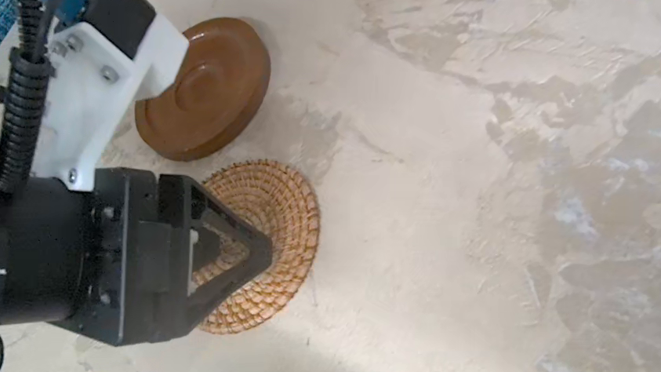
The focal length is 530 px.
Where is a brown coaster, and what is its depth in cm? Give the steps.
Location: (190, 121)
Edges: (163, 156), (251, 27)
Span in pixels = sqrt((251 - 163)^2 + (156 - 27)^2) = 156 px
Real span ≈ 10.6 cm
Depth = focal length * real span / span in pixels = 530 * 10.6 / 156 = 36.0 cm
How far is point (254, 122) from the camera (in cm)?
36.1
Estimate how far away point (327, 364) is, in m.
0.277
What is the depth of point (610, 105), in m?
0.269
